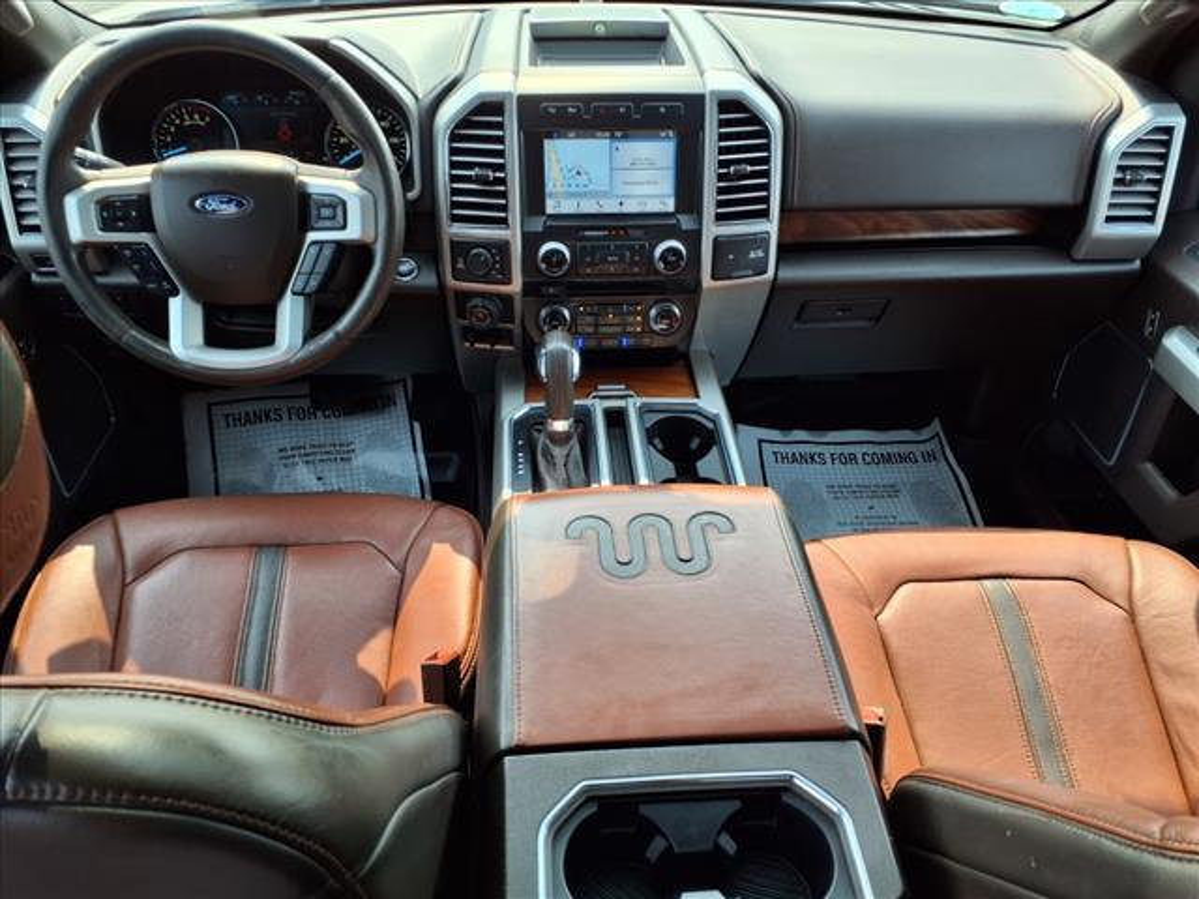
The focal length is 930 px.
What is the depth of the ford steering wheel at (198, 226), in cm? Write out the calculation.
Endpoints: (38, 203), (406, 203)
True size ≈ 41.1 cm
Apparent size = 406 − 38 = 368 px
Distance = focal length × true size / apparent size = 930 × 41.1 / 368 = 103.9 cm
